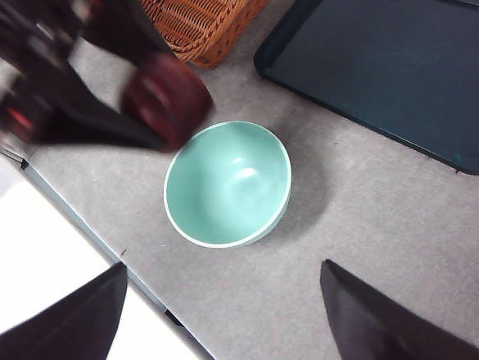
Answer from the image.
### How much does the wrist need to advance for the fingertips to be even with the wicker basket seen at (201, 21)? Use inches. A rough figure will do.
16 inches

### vertical offset of the wicker basket from the tool axis in the gripper's frame? Use inches. A rough figure will do.
4 inches up

### How far are the fingers' ends from the teal bowl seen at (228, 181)? Use inches. A rough figure will do.
10 inches

### quick check: the wicker basket left or right of the tool tip
left

